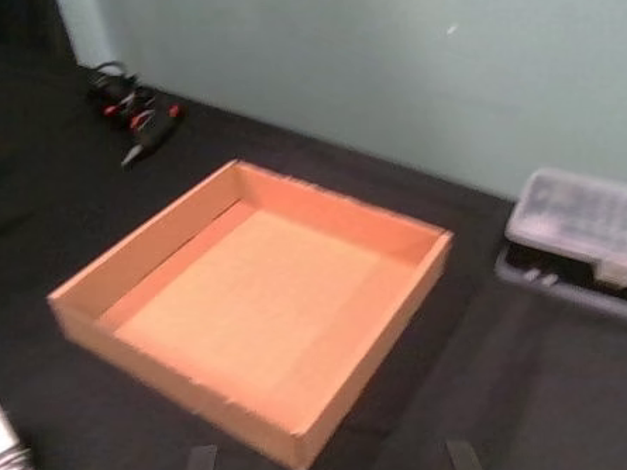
Prompt: Would you say the surface at <599, 47> sits under 50 inches away from the camera?
Response: yes

Prompt: camera distance: the surface at <379, 173> less than the surface at <219, 435>?
Response: no

Prompt: Work out how much farther the surface at <121, 206> lies from the camera than the surface at <571, 404> does. Tell me briefly.
Response: Roughly 6.4 inches.

